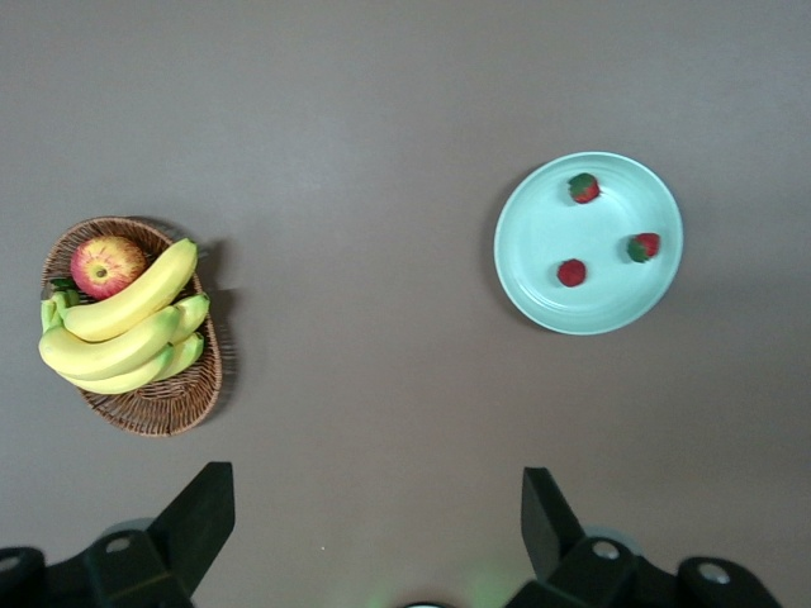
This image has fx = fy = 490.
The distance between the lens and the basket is 63.5 cm.
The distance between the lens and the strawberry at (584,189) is 51.3 cm.
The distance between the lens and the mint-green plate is 55.2 cm.
